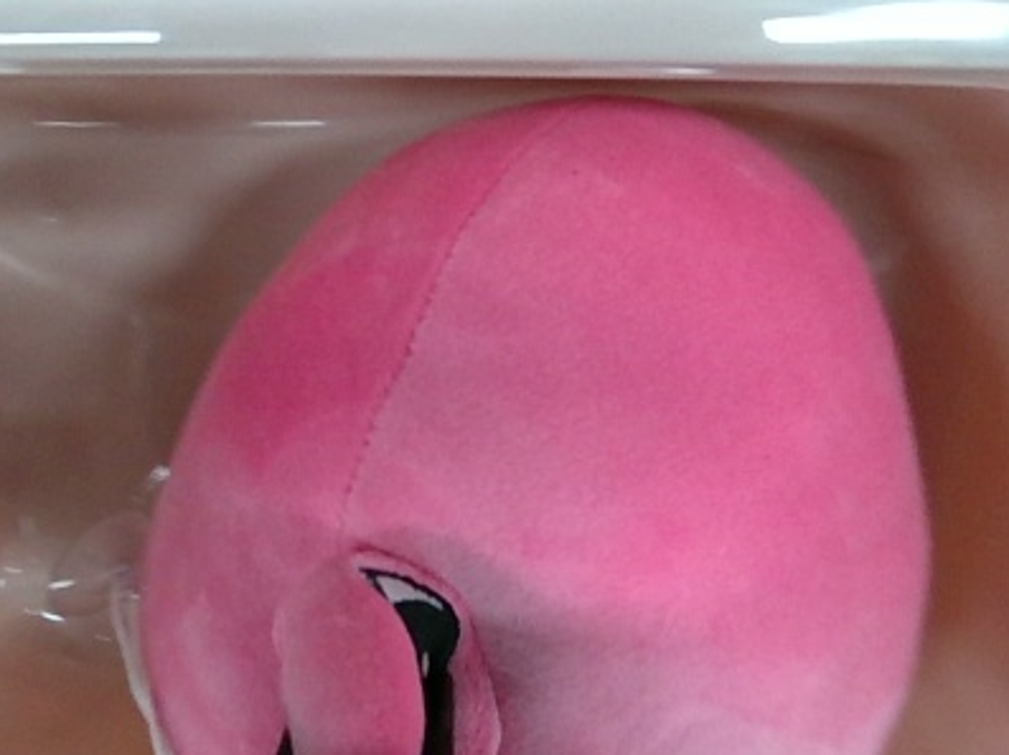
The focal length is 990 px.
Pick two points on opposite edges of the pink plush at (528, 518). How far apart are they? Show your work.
Actual size ≈ 14.3 cm
Edge pixels: (143, 615), (907, 423)
Apparent size = √((907 − 143)² + (615 − 423)²) = 788 px
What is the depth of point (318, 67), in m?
0.122
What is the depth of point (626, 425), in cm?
15.8
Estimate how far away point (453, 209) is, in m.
0.171
